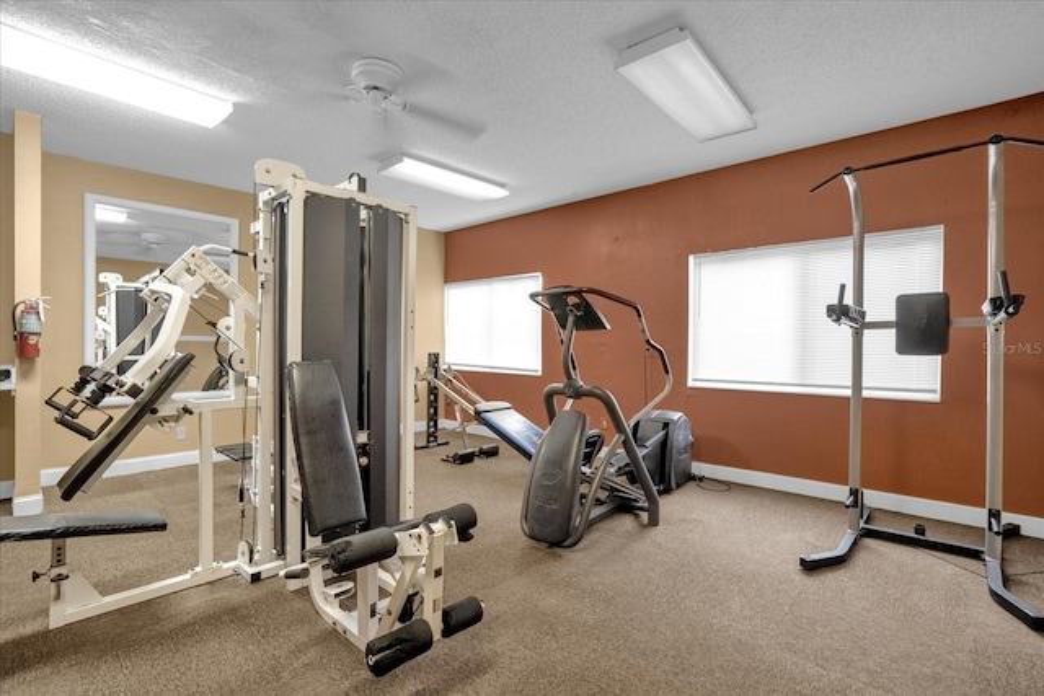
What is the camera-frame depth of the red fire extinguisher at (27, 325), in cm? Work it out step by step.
Edge pixels: (26, 298), (30, 359)
Real size across the line of sight: about 40.2 cm
Size in the image = sqrt((30 - 26)^2 + (359 - 298)^2) = 61 px
Focal length: about 490 px
Depth = focal length * real size / size in the image = 490 * 40.2 / 61 = 322.9 cm
